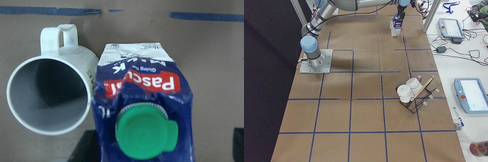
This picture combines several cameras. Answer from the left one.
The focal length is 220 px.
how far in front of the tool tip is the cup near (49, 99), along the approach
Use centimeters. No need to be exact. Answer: 12 centimeters
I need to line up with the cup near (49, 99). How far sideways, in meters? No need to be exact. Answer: 0.13 meters left
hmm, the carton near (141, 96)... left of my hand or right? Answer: left
